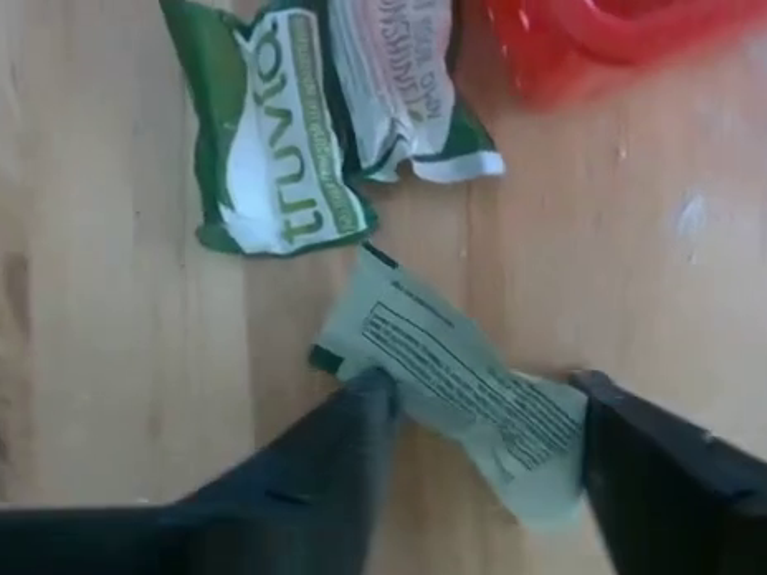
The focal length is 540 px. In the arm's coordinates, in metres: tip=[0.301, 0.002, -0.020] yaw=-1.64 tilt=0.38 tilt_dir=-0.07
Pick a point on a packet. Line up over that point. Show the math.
Packet: at (506, 412)
Where the gripper would land: (484, 389)
Offset right in the image ≈ 0.002 m
Offset up in the image ≈ -0.001 m
Image right, in the arm's axes = (cos(yaw), sin(yaw)) = (cos(-1.64), sin(-1.64)) = (-0.069, -0.998)
Image up, in the arm's axes = (-sin(yaw), cos(yaw)) = (0.998, -0.069)
Move = offset right × image right + offset up × image up = 0.002 × (-0.069, -0.998) + (-0.001) × (0.998, -0.069) = (-0.001, -0.002) m
New position = tip + move = (0.301, 0.002) + (-0.001, -0.002) = (0.300, 0.000) m
Distance to move = √((-0.001)² + (-0.002)²) = 0.002 m
Lined up already (within 0.02 m)? 0.002 < 0.02, so yes
